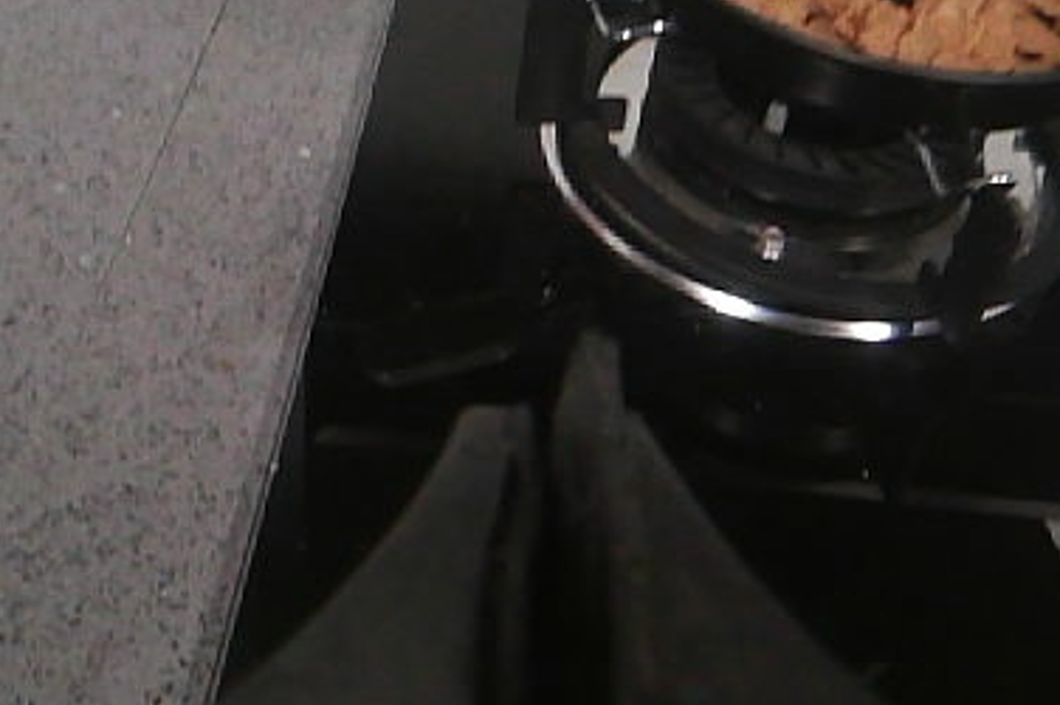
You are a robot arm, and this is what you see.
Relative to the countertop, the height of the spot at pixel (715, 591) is 21.1 cm.
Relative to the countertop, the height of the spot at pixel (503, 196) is 0.0 cm.
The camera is 28.6 cm above the countertop.
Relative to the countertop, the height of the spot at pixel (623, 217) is 1.5 cm.
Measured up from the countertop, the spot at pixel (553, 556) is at 19.1 cm.
